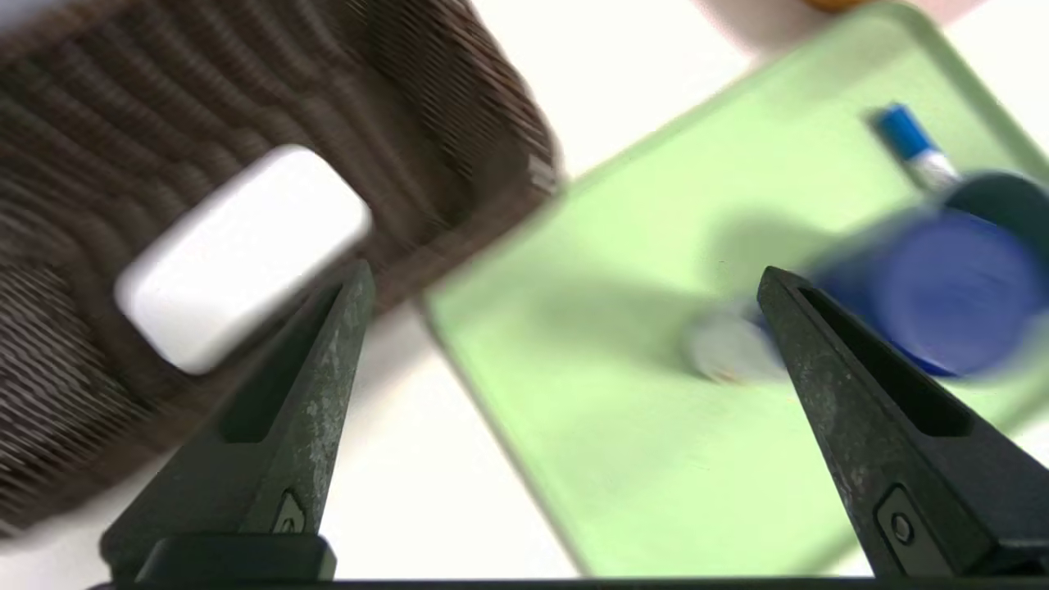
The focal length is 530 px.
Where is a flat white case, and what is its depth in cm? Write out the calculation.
Pixel: (246, 254)
Endpoints: (146, 337), (339, 176)
Size in the image = sqrt((339 - 146)^2 + (337 - 176)^2) = 251 px
Physical size: about 13.2 cm
Depth = focal length * physical size / size in the image = 530 * 13.2 / 251 = 27.9 cm
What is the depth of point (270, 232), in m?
0.28
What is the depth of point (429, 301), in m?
0.32
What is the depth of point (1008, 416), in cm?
32.0
